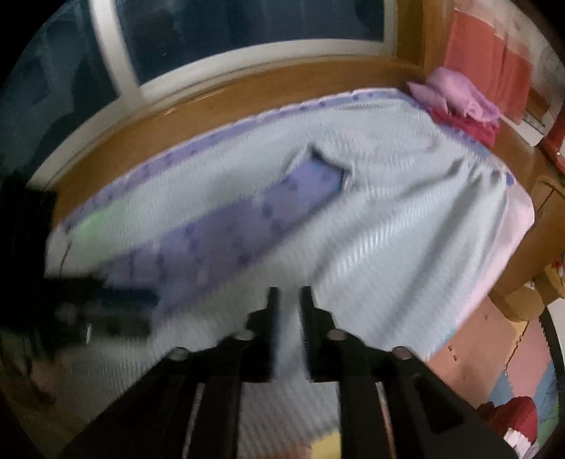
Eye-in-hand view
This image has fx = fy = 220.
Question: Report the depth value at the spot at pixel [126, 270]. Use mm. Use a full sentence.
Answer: The camera is separated from the spot at pixel [126, 270] by 216 millimetres.

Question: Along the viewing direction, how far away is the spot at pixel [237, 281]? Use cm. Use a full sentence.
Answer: From the viewpoint of this photo, the spot at pixel [237, 281] is 18.9 centimetres away.

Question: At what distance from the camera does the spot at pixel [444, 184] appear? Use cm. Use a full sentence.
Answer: The camera sees the spot at pixel [444, 184] at a depth of 20.8 centimetres.

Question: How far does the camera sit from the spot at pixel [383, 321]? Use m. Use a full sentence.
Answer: The spot at pixel [383, 321] sits 0.154 metres from the camera.

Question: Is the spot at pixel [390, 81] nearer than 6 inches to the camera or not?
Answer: No.

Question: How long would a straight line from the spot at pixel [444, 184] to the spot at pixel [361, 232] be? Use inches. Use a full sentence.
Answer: The actual distance between the spot at pixel [444, 184] and the spot at pixel [361, 232] is close to 5.5 inches.

